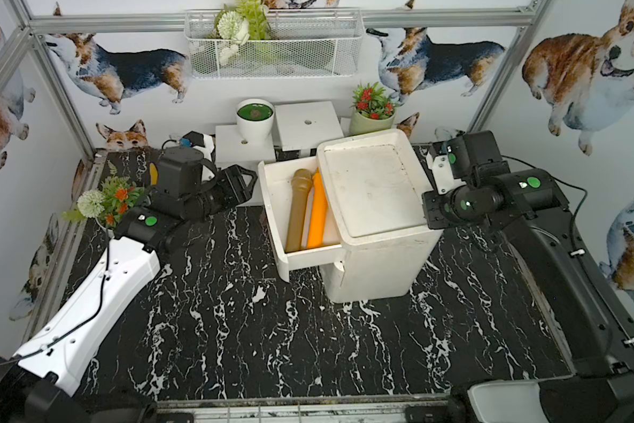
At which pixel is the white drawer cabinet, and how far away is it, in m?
(373, 189), 0.832 m
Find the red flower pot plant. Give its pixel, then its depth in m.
(372, 108), 0.951 m
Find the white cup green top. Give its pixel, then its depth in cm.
(255, 117), 98.8 cm
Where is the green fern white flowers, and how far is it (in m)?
(247, 17), 0.826 m
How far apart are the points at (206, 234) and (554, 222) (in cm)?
76.6
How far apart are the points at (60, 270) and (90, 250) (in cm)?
8.4
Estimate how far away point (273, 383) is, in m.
0.815
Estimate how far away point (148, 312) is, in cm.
91.1
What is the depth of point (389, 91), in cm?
113.1
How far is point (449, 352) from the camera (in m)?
0.852
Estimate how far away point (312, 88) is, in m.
1.115
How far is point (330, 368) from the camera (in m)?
0.834
